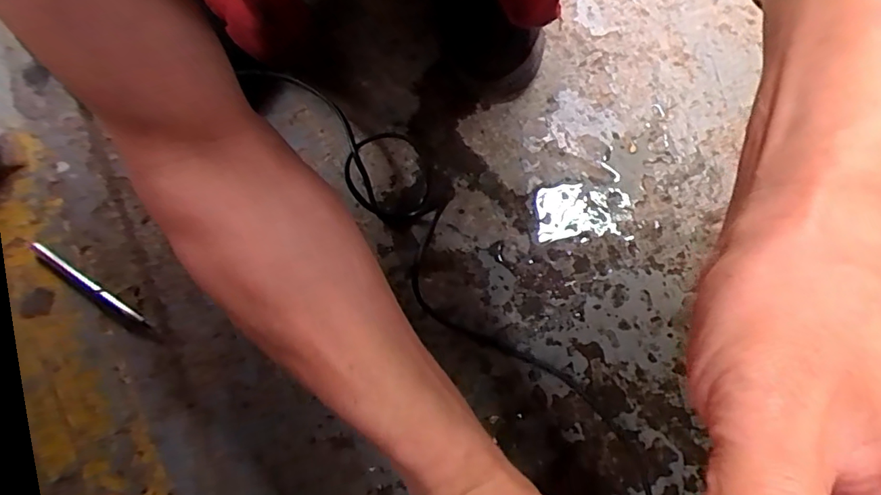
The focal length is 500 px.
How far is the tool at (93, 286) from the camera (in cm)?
40.3
